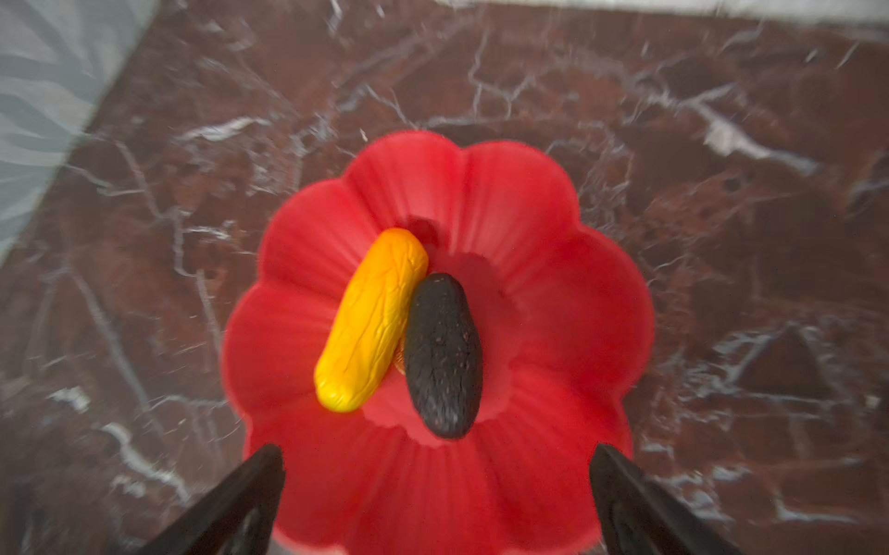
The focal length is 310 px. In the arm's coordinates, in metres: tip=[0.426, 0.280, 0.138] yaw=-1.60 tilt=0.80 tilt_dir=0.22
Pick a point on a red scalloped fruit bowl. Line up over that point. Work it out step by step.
Red scalloped fruit bowl: pixel (387, 490)
Where the gripper would land: (466, 424)
Error right in the image ≈ -0.054 m
Error up in the image ≈ -0.039 m
Image right, in the arm's axes = (cos(yaw), sin(yaw)) = (cos(-1.60), sin(-1.60)) = (-0.029, -1.000)
Image up, in the arm's axes = (-sin(yaw), cos(yaw)) = (1.000, -0.029)
Move = error right × image right + error up × image up = -0.054 × (-0.029, -1.000) + (-0.039) × (1.000, -0.029) = (-0.037, 0.055) m
New position = tip + move = (0.426, 0.280) + (-0.037, 0.055) = (0.389, 0.335) m
Length of the move = √((-0.037)² + 0.055²) = 0.066 m
Lined up before the move (within 0.02 m)? 0.066 ≥ 0.02, so no
